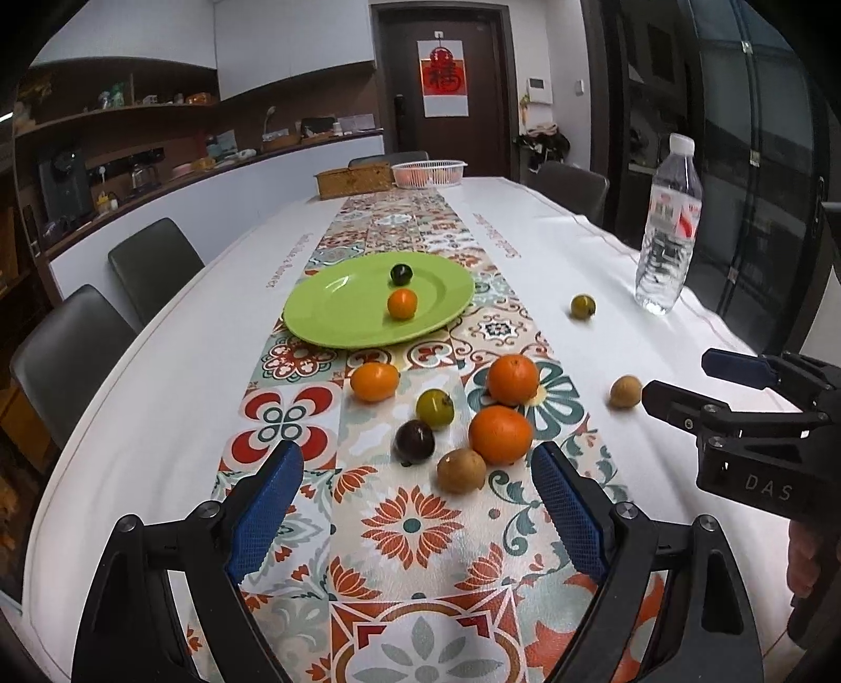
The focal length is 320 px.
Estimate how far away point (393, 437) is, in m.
0.224
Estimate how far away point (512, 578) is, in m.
0.139
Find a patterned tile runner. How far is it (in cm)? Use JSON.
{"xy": [383, 577], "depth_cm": 14.6}
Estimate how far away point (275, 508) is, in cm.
8.6
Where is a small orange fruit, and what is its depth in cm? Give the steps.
Position in the image: (375, 382)
Edge pixels: (350, 382), (398, 382)
Apparent span = 398 - 350 = 48 px
Actual span ≈ 3.7 cm
Distance = focal length · actual span / apparent span = 320 · 3.7 / 48 = 24.7 cm
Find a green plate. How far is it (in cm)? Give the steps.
Position in the image: (337, 309)
Edge pixels: (283, 319), (472, 281)
Apparent span = √((472 - 283)² + (319 - 281)²) = 193 px
Actual span ≈ 21.4 cm
Distance = focal length · actual span / apparent span = 320 · 21.4 / 193 = 35.5 cm
